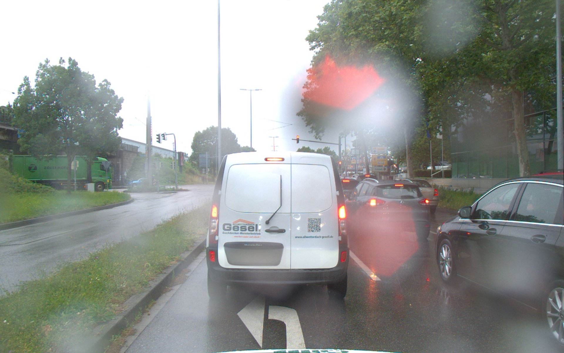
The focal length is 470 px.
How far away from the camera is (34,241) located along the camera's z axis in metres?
12.7

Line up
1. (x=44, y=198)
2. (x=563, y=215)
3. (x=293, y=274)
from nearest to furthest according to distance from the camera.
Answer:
(x=563, y=215) → (x=293, y=274) → (x=44, y=198)

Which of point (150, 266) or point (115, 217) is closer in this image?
point (150, 266)

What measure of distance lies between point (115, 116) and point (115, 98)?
138 centimetres

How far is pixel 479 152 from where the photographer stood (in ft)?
142

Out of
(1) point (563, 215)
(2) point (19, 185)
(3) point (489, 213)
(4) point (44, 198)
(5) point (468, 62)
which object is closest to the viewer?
(1) point (563, 215)

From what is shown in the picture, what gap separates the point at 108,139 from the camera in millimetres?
31099

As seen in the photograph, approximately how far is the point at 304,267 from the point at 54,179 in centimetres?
5083

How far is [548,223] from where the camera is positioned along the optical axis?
4.68m

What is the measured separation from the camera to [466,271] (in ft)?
21.1

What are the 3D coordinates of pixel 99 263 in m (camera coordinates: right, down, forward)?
(-2.77, 1.26, 7.00)

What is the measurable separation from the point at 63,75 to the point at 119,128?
4782 millimetres

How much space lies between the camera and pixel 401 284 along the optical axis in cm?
1116

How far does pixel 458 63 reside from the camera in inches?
802

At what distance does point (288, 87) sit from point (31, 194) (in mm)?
29209

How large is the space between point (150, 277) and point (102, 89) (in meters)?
28.2

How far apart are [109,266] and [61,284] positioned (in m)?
1.42

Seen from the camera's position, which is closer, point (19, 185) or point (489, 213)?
point (489, 213)

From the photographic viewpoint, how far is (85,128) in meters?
35.2

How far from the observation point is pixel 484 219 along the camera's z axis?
20.0ft

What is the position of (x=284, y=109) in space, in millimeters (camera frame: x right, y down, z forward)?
(-26, -697, 5435)

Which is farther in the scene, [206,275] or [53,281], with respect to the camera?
[53,281]

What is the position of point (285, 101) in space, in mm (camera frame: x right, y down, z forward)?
(-15, -788, 5482)
